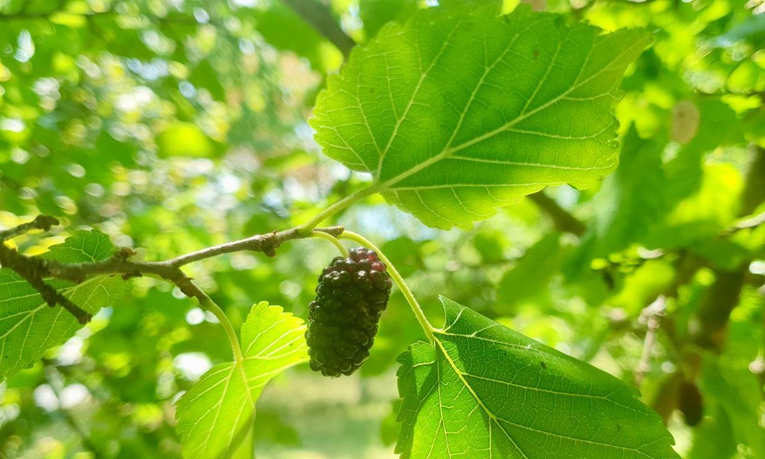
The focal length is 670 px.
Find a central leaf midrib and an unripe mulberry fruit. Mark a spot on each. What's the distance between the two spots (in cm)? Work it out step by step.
Central leaf midrib: at (497, 130), depth ~ 11.4 cm
Unripe mulberry fruit: at (346, 311), depth ~ 11.6 cm
Offset in the image plane ~ 4.0 cm
Depth offset = 11.6 - 11.4 = 0.2 cm
Distance = sqrt(offset in the image plane**2 + depth offset**2) = sqrt(4.0**2 + 0.2**2) = 4.0 cm
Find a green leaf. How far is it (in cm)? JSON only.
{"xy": [477, 110], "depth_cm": 11.2}
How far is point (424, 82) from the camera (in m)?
0.109
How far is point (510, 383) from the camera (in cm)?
11.7
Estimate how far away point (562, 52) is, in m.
0.104
